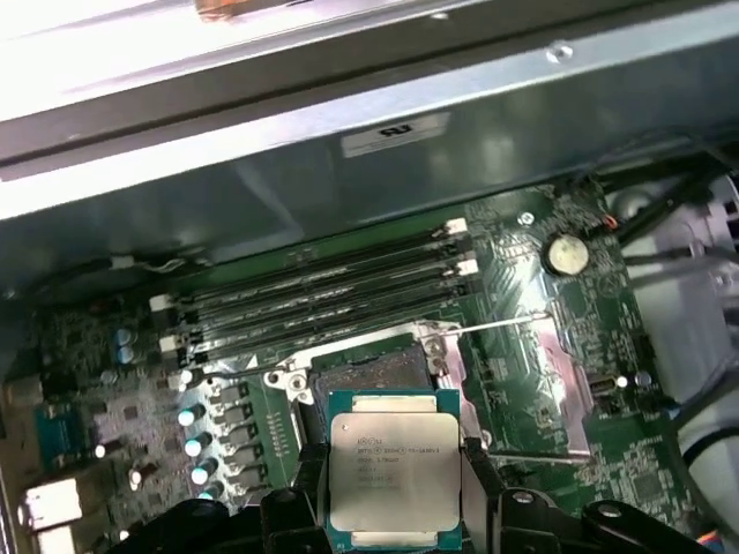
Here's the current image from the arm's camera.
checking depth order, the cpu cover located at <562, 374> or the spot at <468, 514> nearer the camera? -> the spot at <468, 514>
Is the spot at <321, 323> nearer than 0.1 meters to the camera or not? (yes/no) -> no
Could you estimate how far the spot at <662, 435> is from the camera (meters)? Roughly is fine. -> ~0.23 meters
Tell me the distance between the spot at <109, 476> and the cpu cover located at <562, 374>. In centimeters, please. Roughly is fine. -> ~23 centimeters
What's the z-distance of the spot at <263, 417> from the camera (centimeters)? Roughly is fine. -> ~23 centimeters
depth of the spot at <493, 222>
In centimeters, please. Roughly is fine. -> ~24 centimeters
